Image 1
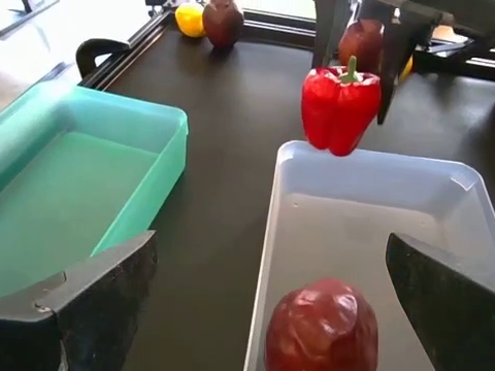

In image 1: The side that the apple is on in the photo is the right.
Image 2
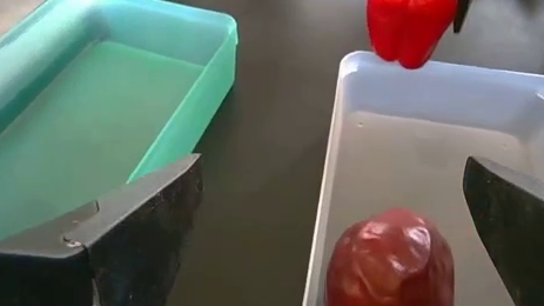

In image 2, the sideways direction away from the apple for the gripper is left.
